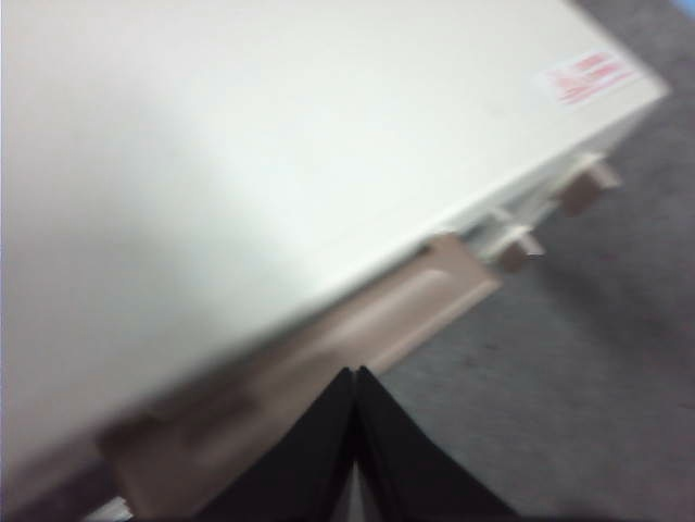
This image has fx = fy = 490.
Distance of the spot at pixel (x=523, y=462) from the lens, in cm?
In camera coordinates, the spot at pixel (x=523, y=462) has a depth of 36 cm.
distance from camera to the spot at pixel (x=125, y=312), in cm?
Looking through the camera, the spot at pixel (x=125, y=312) is about 14 cm away.
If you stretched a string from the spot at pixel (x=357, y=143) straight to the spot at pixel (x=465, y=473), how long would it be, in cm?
distance from the spot at pixel (x=357, y=143) to the spot at pixel (x=465, y=473) is roughly 13 cm
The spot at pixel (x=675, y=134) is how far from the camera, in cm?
Looking through the camera, the spot at pixel (x=675, y=134) is about 59 cm away.
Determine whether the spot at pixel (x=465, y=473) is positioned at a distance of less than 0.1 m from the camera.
yes
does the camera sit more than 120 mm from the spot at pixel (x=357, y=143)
yes
